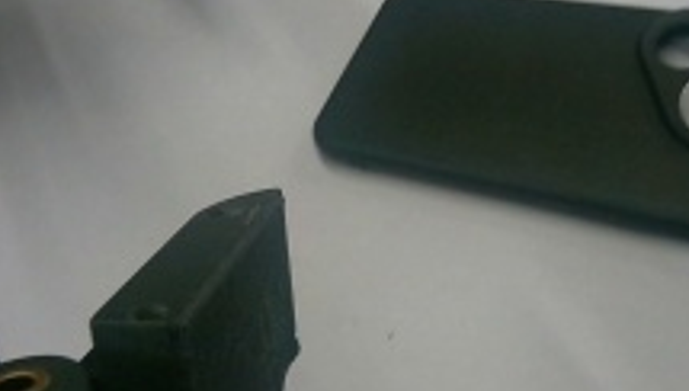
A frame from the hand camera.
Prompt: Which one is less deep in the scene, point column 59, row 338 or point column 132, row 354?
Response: point column 132, row 354

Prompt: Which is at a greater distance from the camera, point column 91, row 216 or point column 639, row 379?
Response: point column 91, row 216

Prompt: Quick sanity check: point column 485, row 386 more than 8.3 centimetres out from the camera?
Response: yes

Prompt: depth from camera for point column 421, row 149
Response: 22.1 centimetres

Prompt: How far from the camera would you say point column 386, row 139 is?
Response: 22.9 centimetres

